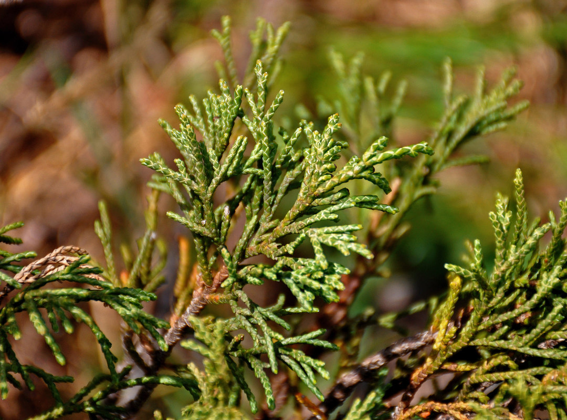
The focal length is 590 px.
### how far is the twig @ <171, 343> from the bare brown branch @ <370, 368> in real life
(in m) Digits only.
0.040

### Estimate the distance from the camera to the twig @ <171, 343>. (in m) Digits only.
0.117

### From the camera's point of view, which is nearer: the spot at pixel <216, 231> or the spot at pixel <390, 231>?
spot at pixel <216, 231>

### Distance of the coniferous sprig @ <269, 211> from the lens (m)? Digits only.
0.109

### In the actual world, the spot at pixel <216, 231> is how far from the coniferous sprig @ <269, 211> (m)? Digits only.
0.010

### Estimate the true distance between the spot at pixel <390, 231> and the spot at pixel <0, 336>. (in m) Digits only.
0.087

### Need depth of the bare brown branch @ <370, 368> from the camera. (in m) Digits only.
0.120

